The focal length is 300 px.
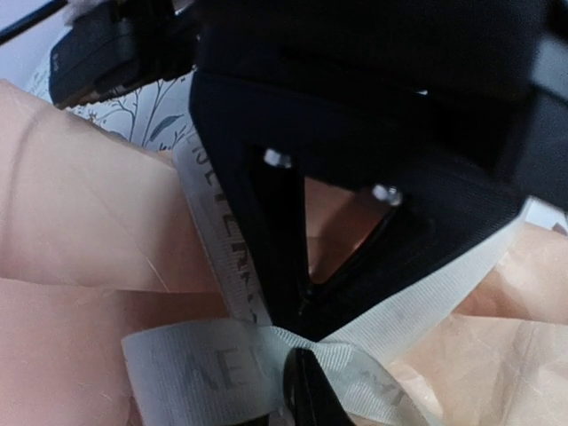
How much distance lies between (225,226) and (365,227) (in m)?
0.04

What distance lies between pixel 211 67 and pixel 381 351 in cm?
9.6

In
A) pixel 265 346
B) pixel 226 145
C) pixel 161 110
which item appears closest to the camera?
pixel 226 145

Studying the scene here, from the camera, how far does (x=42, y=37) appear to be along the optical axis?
0.35 meters

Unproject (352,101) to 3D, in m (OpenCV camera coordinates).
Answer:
(0.011, -0.016, 0.043)

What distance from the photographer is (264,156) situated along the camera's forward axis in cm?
6.2

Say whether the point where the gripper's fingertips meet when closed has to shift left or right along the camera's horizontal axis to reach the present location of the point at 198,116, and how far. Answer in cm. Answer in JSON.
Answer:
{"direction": "left", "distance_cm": 1.7}

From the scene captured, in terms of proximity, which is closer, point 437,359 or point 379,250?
point 379,250

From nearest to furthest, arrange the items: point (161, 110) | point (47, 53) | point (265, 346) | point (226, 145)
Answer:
point (226, 145) < point (265, 346) < point (161, 110) < point (47, 53)

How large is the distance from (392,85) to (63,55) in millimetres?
93

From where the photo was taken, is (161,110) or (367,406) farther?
(161,110)

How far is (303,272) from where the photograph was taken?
0.280 ft

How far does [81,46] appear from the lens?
0.213ft

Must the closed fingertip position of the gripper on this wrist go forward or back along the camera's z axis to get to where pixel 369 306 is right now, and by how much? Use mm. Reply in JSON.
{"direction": "back", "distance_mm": 21}

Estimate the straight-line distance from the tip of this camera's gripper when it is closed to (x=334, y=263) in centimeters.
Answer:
3.8

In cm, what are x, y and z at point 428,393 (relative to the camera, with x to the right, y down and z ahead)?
(5.3, 6.6, 8.6)

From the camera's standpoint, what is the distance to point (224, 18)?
0.136ft

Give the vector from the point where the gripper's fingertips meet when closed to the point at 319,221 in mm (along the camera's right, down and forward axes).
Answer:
(13, -48, 8)

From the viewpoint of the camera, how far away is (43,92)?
29.5 centimetres

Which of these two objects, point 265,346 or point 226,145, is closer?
point 226,145

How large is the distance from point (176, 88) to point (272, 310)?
172mm

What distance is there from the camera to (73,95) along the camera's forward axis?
7.8 cm

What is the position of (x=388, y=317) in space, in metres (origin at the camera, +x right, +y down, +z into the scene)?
(0.033, 0.034, 0.086)

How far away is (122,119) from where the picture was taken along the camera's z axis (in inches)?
8.00

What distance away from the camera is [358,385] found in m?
0.09

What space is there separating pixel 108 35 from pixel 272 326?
0.10 m

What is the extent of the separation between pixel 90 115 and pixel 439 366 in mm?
298
